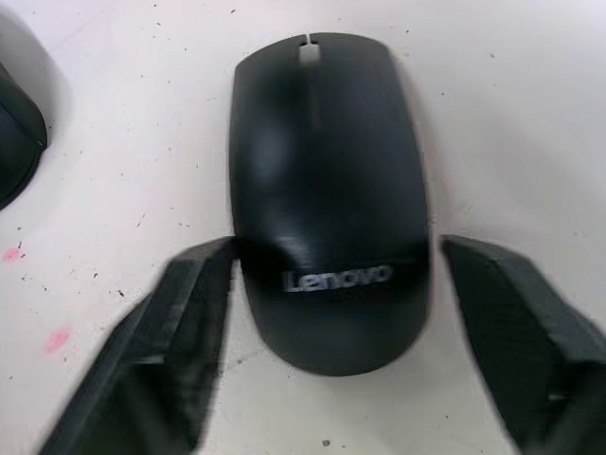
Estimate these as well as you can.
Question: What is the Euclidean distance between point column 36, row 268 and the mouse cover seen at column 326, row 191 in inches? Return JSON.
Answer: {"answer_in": 4.2}

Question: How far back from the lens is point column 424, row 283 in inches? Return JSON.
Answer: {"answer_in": 3.9}

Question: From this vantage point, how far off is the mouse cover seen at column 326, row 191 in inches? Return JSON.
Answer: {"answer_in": 3.9}

